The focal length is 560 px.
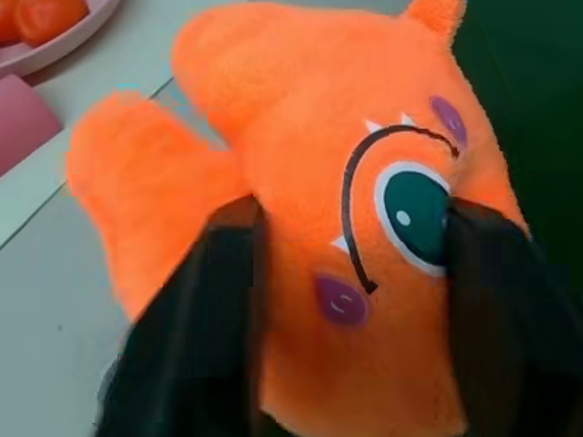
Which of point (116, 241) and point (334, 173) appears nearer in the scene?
point (334, 173)

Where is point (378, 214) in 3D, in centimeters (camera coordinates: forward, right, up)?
(9.2, 1.4, 0.1)

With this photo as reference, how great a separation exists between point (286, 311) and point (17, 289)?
0.602ft

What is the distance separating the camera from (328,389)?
9.9 cm

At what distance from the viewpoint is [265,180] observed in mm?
104

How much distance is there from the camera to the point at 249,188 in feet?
0.366

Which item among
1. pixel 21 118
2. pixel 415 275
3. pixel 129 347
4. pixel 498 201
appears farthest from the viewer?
pixel 21 118

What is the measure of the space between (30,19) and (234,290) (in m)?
0.283

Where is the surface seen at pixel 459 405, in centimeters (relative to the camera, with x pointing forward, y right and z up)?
(9.5, 2.8, -3.1)

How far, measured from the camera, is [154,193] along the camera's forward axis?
12.1cm

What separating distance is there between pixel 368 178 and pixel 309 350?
1.22 inches

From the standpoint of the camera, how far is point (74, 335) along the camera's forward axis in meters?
0.225

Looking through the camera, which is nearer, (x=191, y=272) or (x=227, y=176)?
(x=191, y=272)

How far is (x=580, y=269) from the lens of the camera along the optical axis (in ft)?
0.469

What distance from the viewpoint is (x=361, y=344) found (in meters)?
0.095

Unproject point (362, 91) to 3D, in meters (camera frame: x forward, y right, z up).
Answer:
(0.107, 0.014, 0.025)

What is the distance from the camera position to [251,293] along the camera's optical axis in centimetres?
7.4

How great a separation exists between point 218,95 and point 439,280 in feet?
0.207

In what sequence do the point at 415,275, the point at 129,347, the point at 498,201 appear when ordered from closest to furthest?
the point at 129,347
the point at 415,275
the point at 498,201

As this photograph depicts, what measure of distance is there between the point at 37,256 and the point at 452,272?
20.9 centimetres

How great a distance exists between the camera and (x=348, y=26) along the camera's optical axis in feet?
0.402

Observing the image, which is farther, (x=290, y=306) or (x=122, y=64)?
(x=122, y=64)
